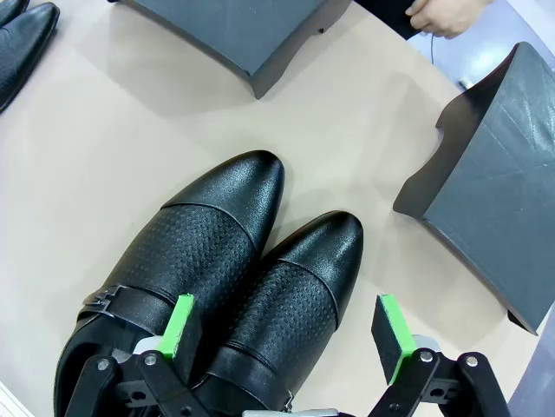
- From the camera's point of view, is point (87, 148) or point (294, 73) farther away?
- It would be point (294, 73).
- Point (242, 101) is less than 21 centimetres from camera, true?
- No.
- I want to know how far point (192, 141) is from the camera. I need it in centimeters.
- The camera is 26.3 centimetres from point (192, 141).
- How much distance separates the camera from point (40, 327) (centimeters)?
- The camera is 21.5 centimetres from point (40, 327).
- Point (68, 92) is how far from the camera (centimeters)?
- Close to 24.9 centimetres.
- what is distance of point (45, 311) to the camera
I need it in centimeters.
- Point (45, 311) sits about 21.9 centimetres away.
